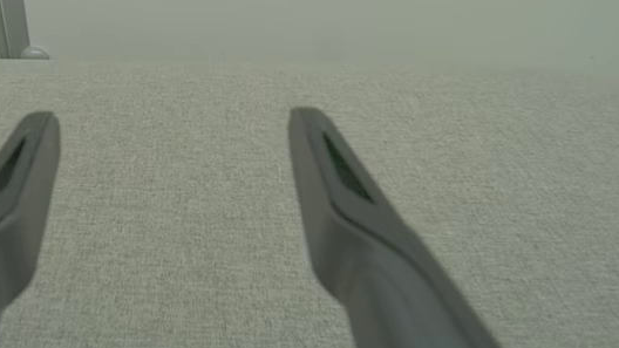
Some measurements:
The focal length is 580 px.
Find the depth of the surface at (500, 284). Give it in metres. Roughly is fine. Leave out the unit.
0.29
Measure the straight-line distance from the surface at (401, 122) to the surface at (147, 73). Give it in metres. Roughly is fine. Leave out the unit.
0.18
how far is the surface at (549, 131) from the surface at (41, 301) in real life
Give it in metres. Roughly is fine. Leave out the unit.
0.32
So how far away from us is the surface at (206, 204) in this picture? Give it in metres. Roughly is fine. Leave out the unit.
0.30
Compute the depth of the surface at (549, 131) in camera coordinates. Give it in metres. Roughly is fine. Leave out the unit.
0.41
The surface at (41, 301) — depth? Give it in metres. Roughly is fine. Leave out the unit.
0.24
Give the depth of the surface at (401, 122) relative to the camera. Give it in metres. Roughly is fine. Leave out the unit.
0.40
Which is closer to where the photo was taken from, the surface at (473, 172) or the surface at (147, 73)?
surface at (473, 172)
